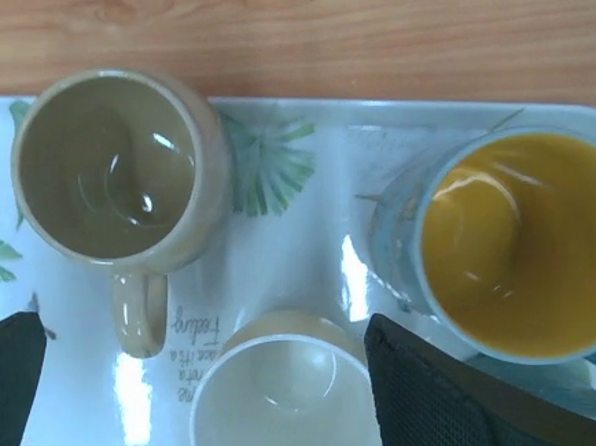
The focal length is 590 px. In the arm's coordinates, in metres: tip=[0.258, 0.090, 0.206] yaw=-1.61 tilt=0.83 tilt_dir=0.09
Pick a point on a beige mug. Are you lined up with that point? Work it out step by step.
Beige mug: at (113, 170)
Spot straight below the gripper: (257, 267)
Gap right in the picture ≈ -0.076 m
Gap up in the picture ≈ 0.053 m
Picture right, in the arm's axes = (cos(yaw), sin(yaw)) = (cos(-1.61), sin(-1.61)) = (-0.039, -0.999)
Picture up, in the arm's axes = (-sin(yaw), cos(yaw)) = (0.999, -0.039)
Move = gap right × picture right + gap up × picture up = -0.076 × (-0.039, -0.999) + 0.053 × (0.999, -0.039) = (0.056, 0.074) m
New position = tip + move = (0.258, 0.090) + (0.056, 0.074) = (0.314, 0.164) m
Distance to move = √(0.056² + 0.074²) = 0.093 m
Lined up (within 0.02 m)? 0.093 ≥ 0.02, so no
